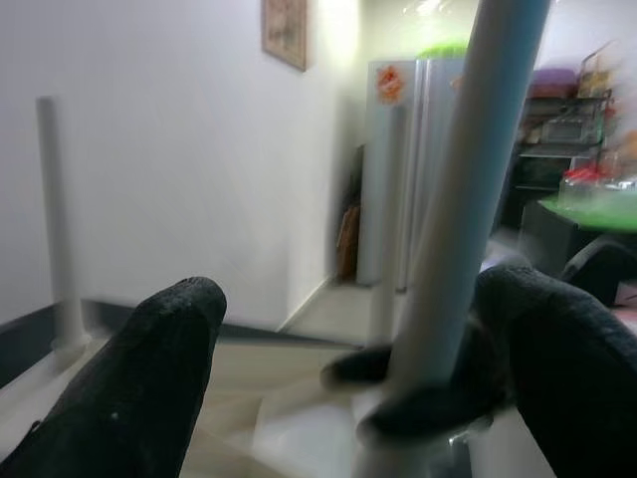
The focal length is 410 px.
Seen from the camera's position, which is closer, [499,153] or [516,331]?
[516,331]

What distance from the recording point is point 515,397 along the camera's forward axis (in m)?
0.08

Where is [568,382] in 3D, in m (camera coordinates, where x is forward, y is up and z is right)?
(0.068, -0.025, 0.042)

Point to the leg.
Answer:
(468, 189)

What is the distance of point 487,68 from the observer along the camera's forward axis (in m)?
0.11

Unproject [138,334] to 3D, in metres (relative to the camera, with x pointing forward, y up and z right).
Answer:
(0.070, -0.017, -0.032)

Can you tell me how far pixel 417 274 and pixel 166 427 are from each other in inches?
3.18

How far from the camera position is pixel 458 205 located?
113mm

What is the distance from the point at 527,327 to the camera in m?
0.08

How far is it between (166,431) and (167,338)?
0.051 feet

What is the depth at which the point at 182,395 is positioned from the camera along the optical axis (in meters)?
0.07

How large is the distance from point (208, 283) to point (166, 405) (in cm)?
3.3

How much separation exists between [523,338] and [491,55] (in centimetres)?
7.9

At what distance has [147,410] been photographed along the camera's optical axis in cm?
6.4

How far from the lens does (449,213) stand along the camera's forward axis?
114mm

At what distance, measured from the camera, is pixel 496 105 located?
0.11 m

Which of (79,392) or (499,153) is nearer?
(79,392)
